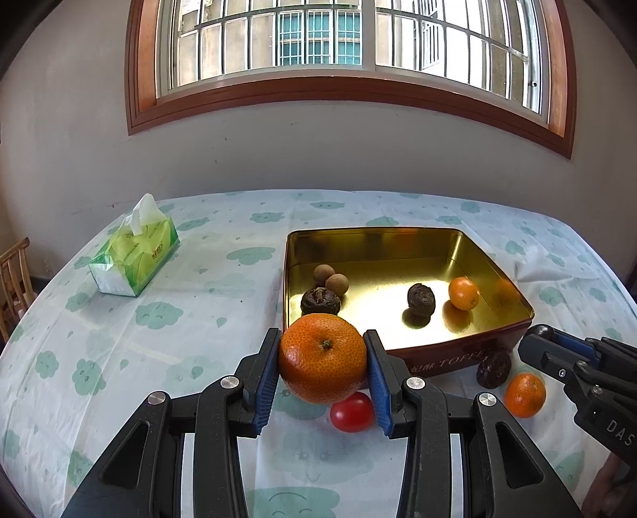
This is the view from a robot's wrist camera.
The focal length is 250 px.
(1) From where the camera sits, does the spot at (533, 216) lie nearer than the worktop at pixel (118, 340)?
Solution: No
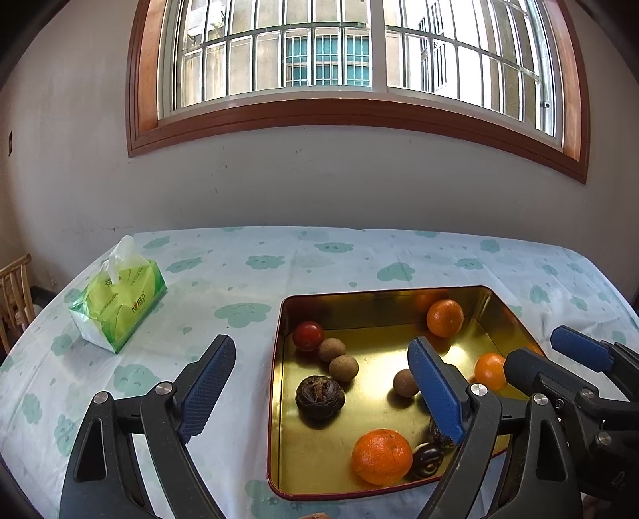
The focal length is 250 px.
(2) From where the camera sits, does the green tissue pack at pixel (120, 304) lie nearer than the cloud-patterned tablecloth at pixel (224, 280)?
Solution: Yes
